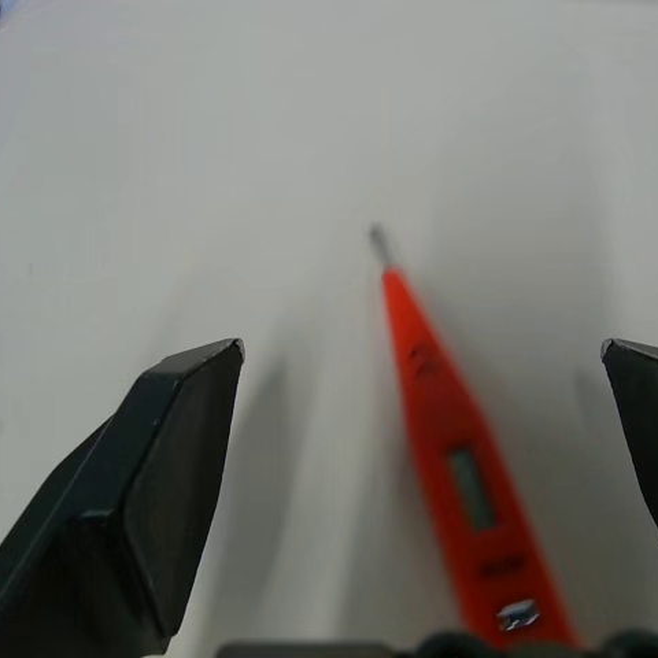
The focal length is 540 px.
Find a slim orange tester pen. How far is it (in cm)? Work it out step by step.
Position in the image: (457, 466)
Edges: (413, 459), (490, 429)
Apparent size = √((490 - 413)² + (459 - 429)²) = 83 px
True size ≈ 1.7 cm
Depth = focal length · true size / apparent size = 540 · 1.7 / 83 = 11.1 cm
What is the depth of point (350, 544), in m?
0.107
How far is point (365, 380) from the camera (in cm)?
12.8
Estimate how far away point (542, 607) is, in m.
0.091
